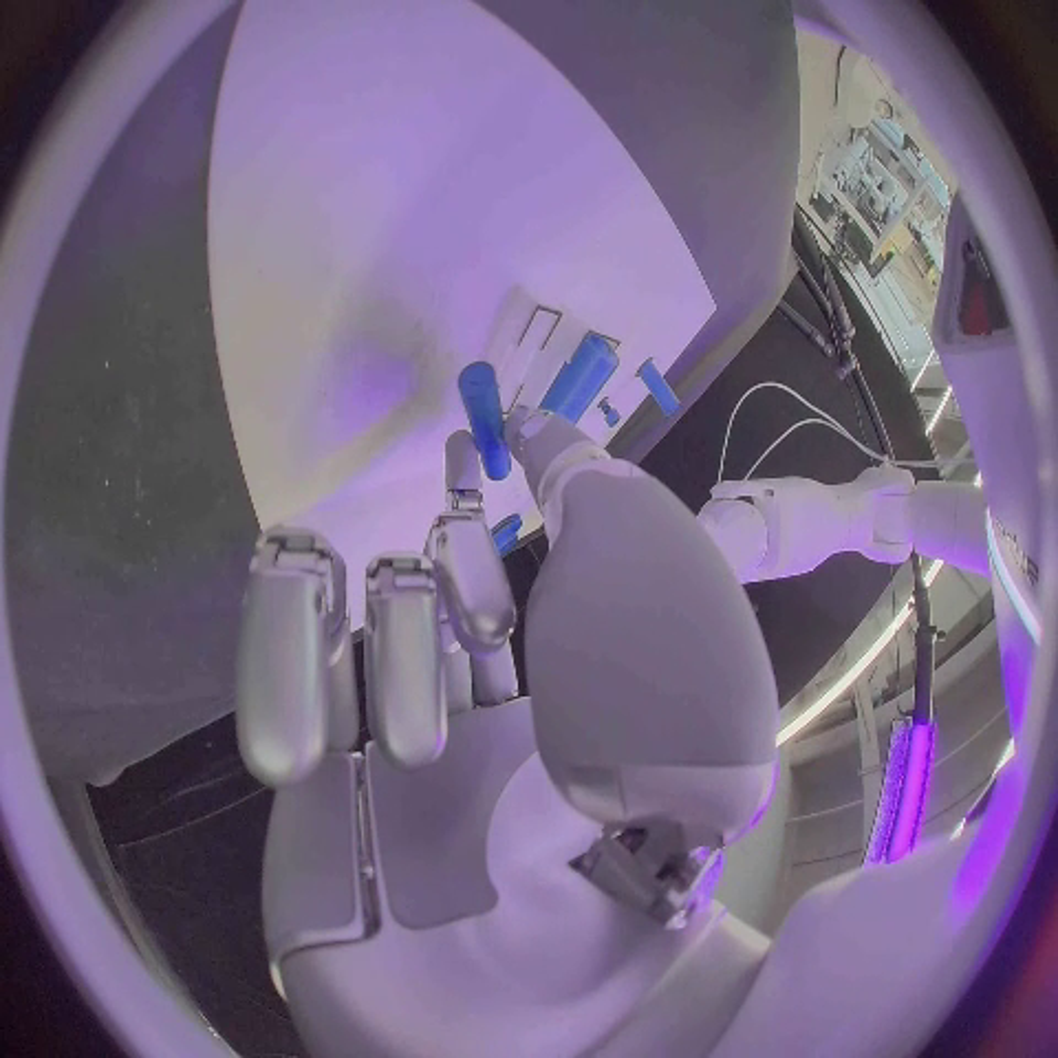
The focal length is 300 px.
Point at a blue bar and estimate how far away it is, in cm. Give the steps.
Position in the image: (583, 380)
Edges: (563, 366), (599, 391)
Apparent size = sqrt((599 - 563)**2 + (391 - 366)**2) = 44 px
Actual size ~ 2.3 cm
Depth = focal length * actual size / apparent size = 300 * 2.3 / 44 = 15.7 cm
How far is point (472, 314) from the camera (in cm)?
10.9
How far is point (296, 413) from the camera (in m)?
0.089
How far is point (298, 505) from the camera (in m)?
0.121
